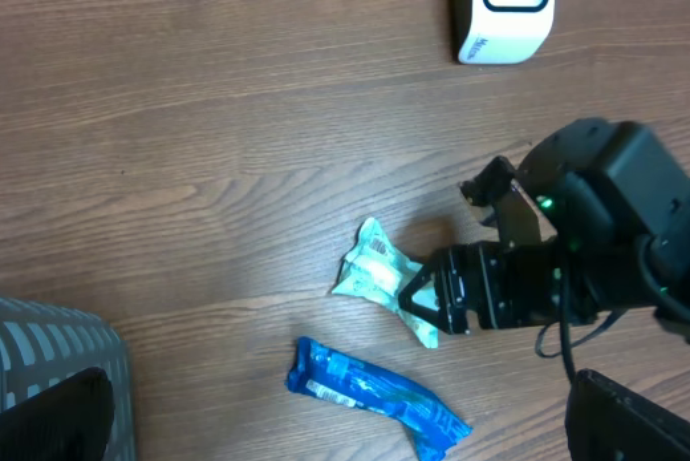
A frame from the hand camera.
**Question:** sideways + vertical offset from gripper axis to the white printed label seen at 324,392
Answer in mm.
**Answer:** 9 to the left, 232 down

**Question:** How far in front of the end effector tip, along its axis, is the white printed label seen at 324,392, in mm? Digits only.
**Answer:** 228

